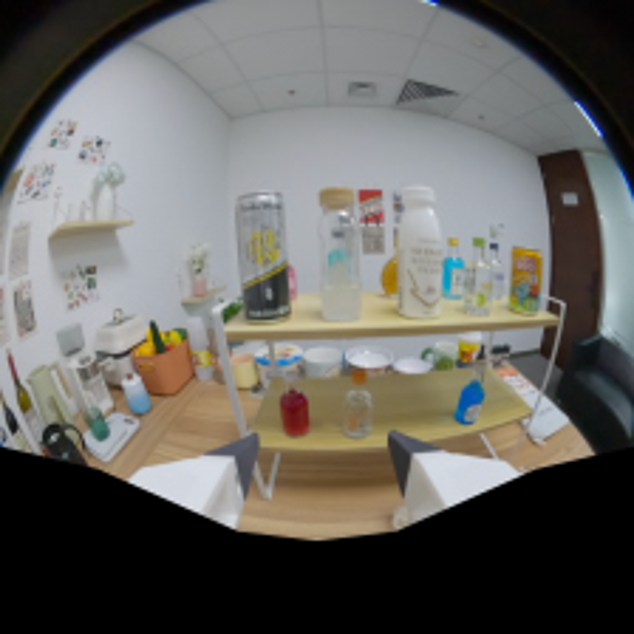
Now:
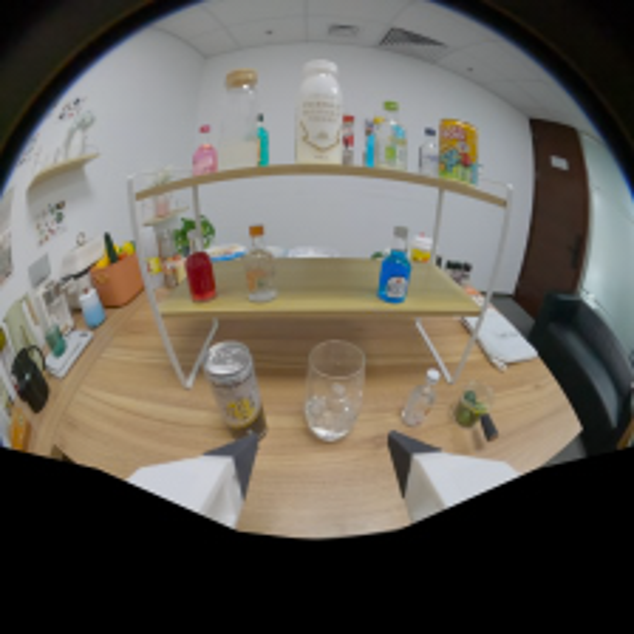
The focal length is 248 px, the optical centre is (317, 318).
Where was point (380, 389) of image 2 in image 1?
hidden
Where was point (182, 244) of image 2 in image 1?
hidden
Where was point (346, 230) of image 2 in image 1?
hidden
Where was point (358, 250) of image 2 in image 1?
hidden
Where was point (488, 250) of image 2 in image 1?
hidden
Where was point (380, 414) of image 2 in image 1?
hidden
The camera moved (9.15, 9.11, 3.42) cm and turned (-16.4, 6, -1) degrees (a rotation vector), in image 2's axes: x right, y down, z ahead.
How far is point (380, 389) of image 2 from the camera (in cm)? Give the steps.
Same point in image 1: hidden, so can't triangulate
Estimated depth: about 39.7 cm
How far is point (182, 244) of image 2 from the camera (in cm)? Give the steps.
Same point in image 1: hidden, so can't triangulate
Estimated depth: about 126.7 cm
